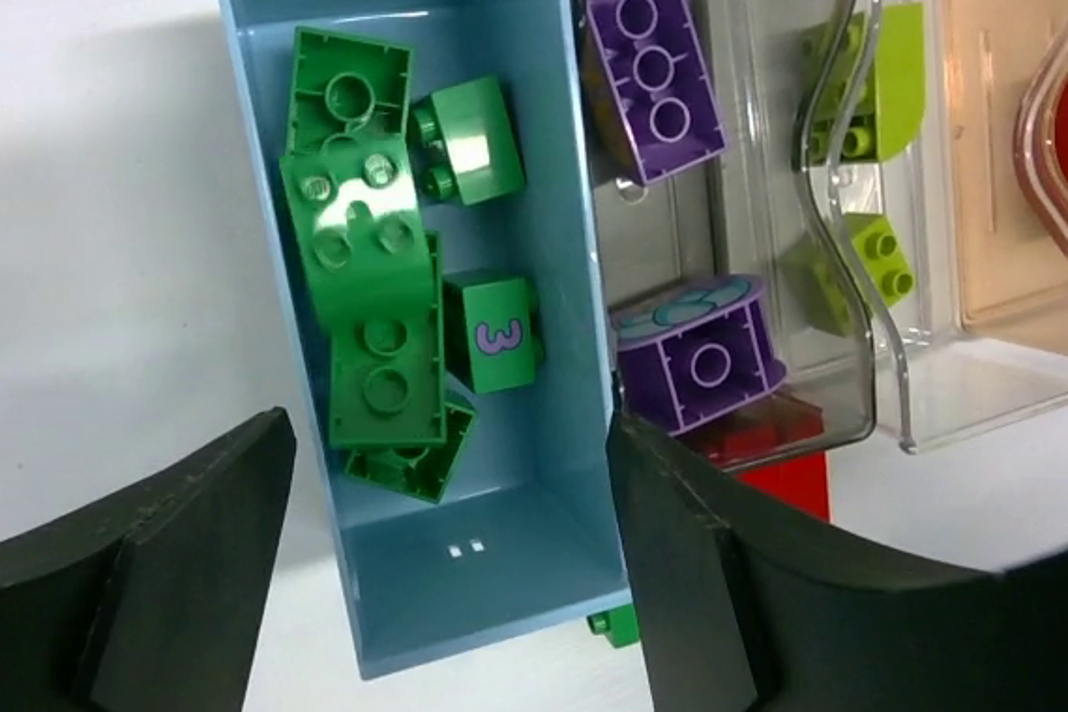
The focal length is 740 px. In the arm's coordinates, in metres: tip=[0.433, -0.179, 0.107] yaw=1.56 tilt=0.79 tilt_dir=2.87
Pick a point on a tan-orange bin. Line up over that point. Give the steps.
Tan-orange bin: at (1008, 130)
Going straight down, the gripper lands at: (402, 379)
Gap right in the picture ≈ 0.246 m
Gap up in the picture ≈ 0.082 m
Picture right, in the arm's axes = (cos(yaw), sin(yaw)) = (cos(1.56), sin(1.56)) = (0.011, 1.000)
Picture up, in the arm's axes = (-sin(yaw), cos(yaw)) = (-1.000, 0.011)
Move = gap right × picture right + gap up × picture up = 0.246 × (0.011, 1.000) + 0.082 × (-1.000, 0.011) = (-0.079, 0.247) m
Target = tip + move = (0.433, -0.179) + (-0.079, 0.247) = (0.354, 0.068) m
Distance to move = √((-0.079)² + 0.247²) = 0.259 m
Lined up already (within 0.02 m)? 0.259 ≥ 0.02, so no
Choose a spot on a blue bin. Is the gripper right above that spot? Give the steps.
Blue bin: at (478, 564)
Going straight down, the gripper lands at: (402, 379)
Gap right in the picture ≈ 0.020 m
Gap up in the picture ≈ -0.054 m
Picture right, in the arm's axes = (cos(yaw), sin(yaw)) = (cos(1.56), sin(1.56)) = (0.011, 1.000)
Picture up, in the arm's axes = (-sin(yaw), cos(yaw)) = (-1.000, 0.011)
Move = gap right × picture right + gap up × picture up = 0.020 × (0.011, 1.000) + (-0.054) × (-1.000, 0.011) = (0.054, 0.019) m
Target = tip + move = (0.433, -0.179) + (0.054, 0.019) = (0.487, -0.160) m
Distance to move = √(0.054² + 0.019²) = 0.057 m
Lined up (within 0.02 m)? 0.057 ≥ 0.02, so no
